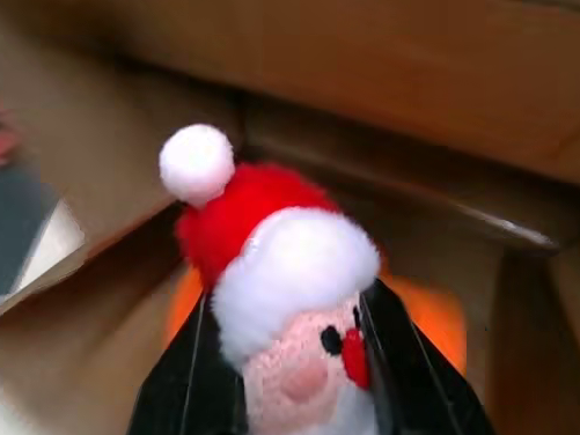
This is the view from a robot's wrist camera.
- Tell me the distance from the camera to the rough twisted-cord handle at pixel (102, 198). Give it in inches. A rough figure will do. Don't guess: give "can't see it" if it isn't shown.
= can't see it
